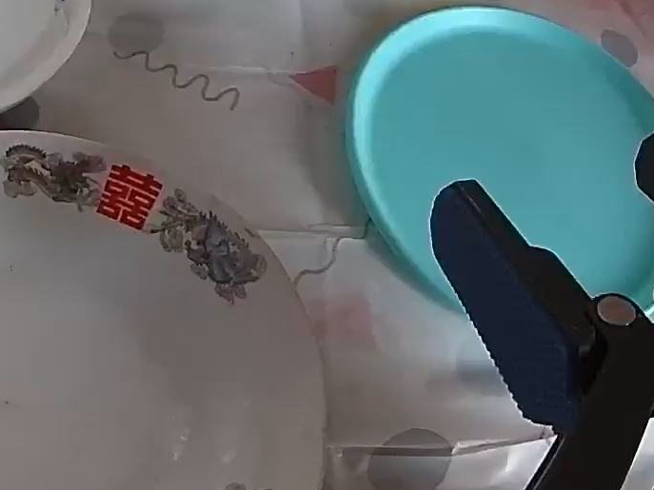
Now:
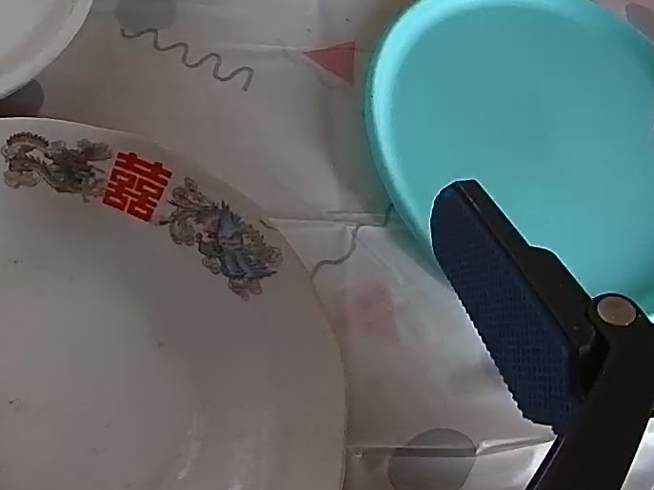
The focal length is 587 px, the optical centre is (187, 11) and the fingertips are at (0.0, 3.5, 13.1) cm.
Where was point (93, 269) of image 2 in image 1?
[87, 274]
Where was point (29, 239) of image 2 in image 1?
[23, 246]
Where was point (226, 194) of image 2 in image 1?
[213, 205]
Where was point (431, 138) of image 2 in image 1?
[410, 153]
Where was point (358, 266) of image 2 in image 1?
[338, 276]
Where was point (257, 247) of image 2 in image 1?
[243, 255]
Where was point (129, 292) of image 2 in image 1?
[121, 296]
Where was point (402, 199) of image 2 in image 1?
[380, 214]
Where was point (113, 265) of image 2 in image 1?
[103, 272]
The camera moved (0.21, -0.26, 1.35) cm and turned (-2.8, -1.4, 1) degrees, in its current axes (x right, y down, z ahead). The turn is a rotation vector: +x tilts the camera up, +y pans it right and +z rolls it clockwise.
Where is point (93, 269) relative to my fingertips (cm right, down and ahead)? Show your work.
In image 1: (87, 274)
Lens distortion: too large to triangulate
Estimated depth ~ 19.0 cm
Right of the camera ~ -3.3 cm
Down from the camera ~ 9.1 cm
From the fingertips = (right, down, depth) - fingertips = (-3.3, 9.1, 19.0) - (0.0, 3.5, 13.1) = (-3.3, 5.6, 5.9) cm
Between the fingers? no
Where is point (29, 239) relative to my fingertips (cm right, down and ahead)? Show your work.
In image 1: (23, 246)
Lens distortion: too large to triangulate
Estimated depth ~ 19.5 cm
Right of the camera ~ -5.7 cm
Down from the camera ~ 8.2 cm
From the fingertips = (right, down, depth) - fingertips = (-5.7, 8.2, 19.5) - (0.0, 3.5, 13.1) = (-5.7, 4.7, 6.4) cm
Between the fingers? no
